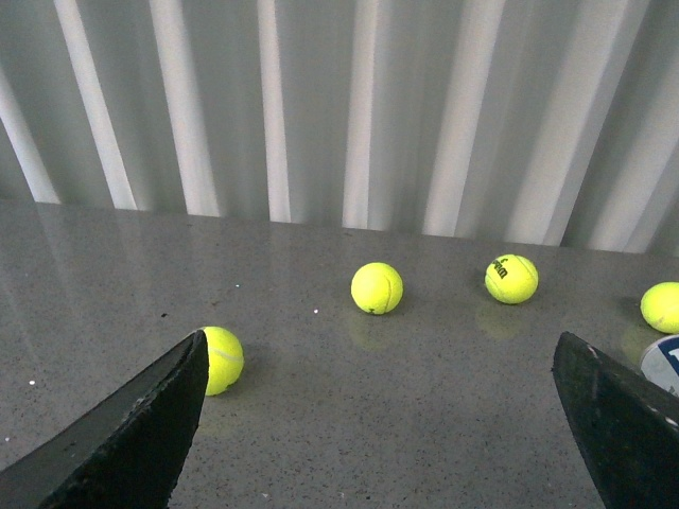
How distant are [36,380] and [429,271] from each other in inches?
20.24

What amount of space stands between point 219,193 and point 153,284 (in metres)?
0.238

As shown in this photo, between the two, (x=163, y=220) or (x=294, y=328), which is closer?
(x=294, y=328)

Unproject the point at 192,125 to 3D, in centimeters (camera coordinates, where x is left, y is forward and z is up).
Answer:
(24.0, 69.0, 22.1)

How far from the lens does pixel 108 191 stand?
0.791 metres

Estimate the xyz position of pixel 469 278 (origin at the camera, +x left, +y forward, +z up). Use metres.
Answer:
(-0.200, 0.649, -0.027)

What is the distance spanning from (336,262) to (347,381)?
0.808ft

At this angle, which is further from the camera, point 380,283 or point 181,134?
point 181,134

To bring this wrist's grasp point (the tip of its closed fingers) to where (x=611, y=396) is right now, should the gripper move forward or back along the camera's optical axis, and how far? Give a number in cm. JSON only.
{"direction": "back", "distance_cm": 2.2}

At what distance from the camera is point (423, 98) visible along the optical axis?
25.52 inches

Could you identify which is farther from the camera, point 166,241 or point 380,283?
point 166,241

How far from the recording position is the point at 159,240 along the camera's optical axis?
69.0 centimetres

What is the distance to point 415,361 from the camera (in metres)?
0.487

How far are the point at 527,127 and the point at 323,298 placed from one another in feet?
1.370

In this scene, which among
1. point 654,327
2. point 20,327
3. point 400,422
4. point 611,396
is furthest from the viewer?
point 654,327

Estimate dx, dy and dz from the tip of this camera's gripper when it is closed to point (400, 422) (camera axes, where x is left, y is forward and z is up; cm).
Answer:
(-5.1, 31.0, -13.6)

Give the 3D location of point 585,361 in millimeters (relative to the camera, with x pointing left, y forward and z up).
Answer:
(-51, 88, -21)

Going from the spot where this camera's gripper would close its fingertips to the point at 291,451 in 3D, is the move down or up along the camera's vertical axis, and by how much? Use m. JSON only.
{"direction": "down", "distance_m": 0.149}

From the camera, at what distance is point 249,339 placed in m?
0.499

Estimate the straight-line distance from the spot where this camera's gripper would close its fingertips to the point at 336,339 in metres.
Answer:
0.414

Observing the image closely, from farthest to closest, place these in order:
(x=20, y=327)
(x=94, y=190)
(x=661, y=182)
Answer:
(x=94, y=190), (x=661, y=182), (x=20, y=327)

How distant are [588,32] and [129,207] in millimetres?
790

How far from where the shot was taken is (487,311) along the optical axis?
1.892ft

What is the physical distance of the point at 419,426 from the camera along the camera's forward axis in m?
0.408

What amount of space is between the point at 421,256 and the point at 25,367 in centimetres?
54.6

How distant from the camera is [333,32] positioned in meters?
0.605

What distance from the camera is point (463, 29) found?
1.930ft
